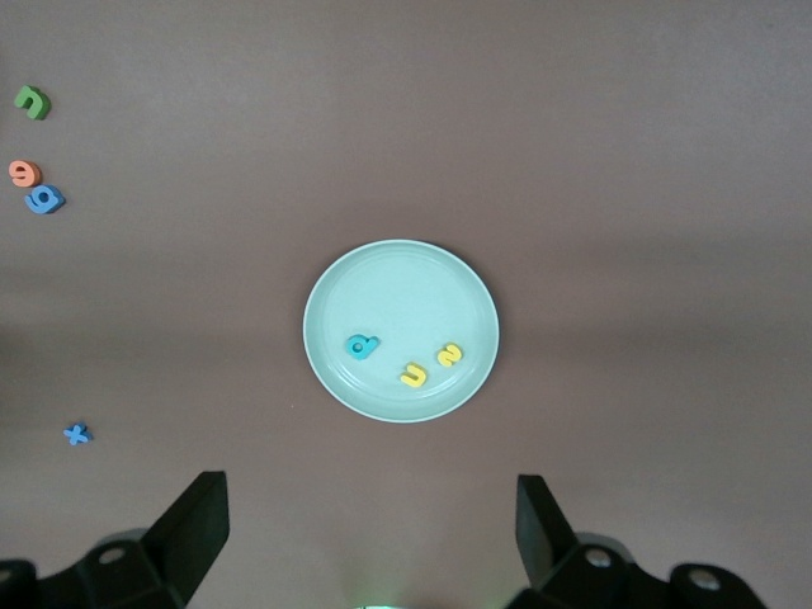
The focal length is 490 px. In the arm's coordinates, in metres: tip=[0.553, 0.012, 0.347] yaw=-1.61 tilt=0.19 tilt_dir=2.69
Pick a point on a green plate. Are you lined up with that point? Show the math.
Green plate: at (419, 273)
Going straight down, the gripper lands at: (420, 267)
Error right in the picture ~ -0.002 m
Error up in the picture ~ -0.006 m
Picture right, in the arm's axes = (cos(yaw), sin(yaw)) = (cos(-1.61), sin(-1.61)) = (-0.039, -0.999)
Picture up, in the arm's axes = (-sin(yaw), cos(yaw)) = (0.999, -0.039)
Move = error right * picture right + error up * picture up = -0.002 * (-0.039, -0.999) + (-0.006) * (0.999, -0.039) = (-0.006, 0.002) m
New position = tip + move = (0.553, 0.012) + (-0.006, 0.002) = (0.547, 0.014) m
Distance to move = sqrt((-0.006)**2 + 0.002**2) = 0.006 m
Lined up (within 0.02 m)? 0.006 < 0.02, so yes
